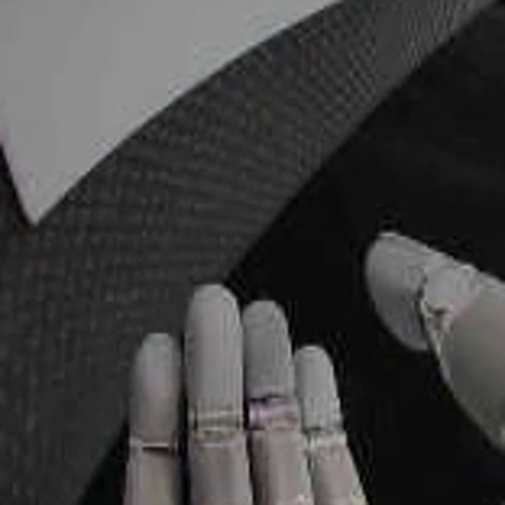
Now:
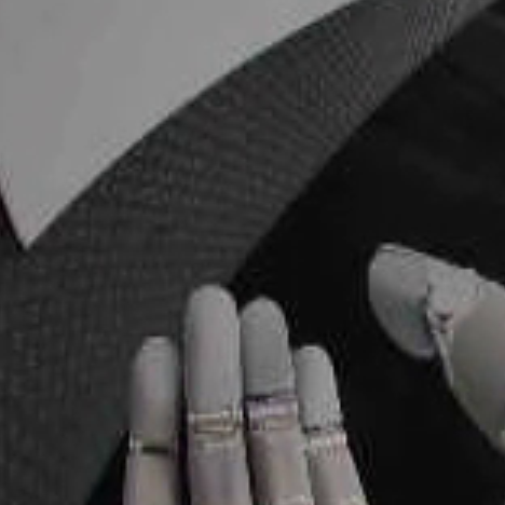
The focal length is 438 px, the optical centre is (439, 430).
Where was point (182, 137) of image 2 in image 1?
[191, 120]
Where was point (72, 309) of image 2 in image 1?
[78, 289]
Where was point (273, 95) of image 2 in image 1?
[282, 80]
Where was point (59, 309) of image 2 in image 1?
[65, 289]
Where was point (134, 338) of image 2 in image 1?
[137, 325]
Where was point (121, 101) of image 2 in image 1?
[131, 80]
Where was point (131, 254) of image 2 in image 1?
[137, 235]
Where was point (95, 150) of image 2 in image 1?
[104, 128]
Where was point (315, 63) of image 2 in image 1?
[324, 49]
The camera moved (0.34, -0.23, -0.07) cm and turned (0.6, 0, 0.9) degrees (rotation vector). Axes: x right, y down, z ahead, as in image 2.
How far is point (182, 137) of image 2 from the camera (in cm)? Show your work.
Same point in image 1: (191, 120)
Lens distortion: too large to triangulate
Estimated depth ≈ 16.5 cm
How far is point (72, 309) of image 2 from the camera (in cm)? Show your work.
Same point in image 1: (78, 289)
Lens distortion: too large to triangulate
Estimated depth ≈ 14.4 cm
